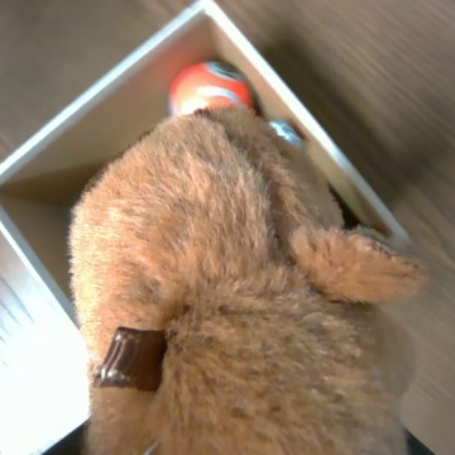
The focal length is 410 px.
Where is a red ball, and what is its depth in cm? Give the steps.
Position in the image: (210, 86)
Endpoints: (171, 90), (248, 83)
Apparent size = √((248 - 171)² + (90 - 83)²) = 77 px
Actual size ≈ 5.4 cm
Depth = focal length × actual size / apparent size = 410 × 5.4 / 77 = 28.8 cm
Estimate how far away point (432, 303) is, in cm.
32.6
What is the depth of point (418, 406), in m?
0.323
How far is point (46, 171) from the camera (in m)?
0.281
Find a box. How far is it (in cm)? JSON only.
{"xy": [29, 190], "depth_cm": 28.9}
